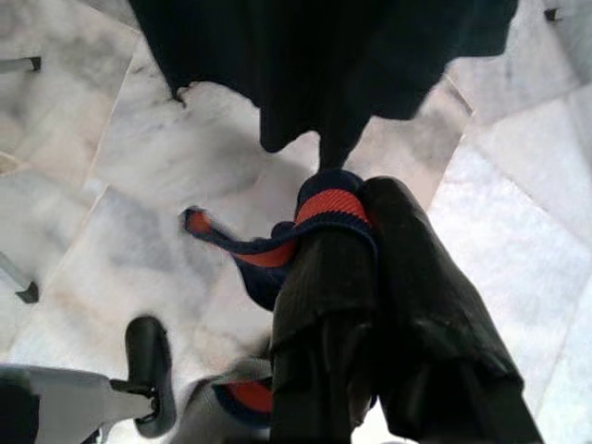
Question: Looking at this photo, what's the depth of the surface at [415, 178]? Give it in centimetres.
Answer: 71 cm

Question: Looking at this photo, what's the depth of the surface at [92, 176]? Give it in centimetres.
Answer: 68 cm

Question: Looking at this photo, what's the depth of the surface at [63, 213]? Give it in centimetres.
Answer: 67 cm

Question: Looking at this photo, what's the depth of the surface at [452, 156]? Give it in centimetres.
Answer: 72 cm

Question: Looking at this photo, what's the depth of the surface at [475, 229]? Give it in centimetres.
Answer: 70 cm

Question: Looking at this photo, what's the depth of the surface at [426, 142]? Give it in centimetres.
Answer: 73 cm

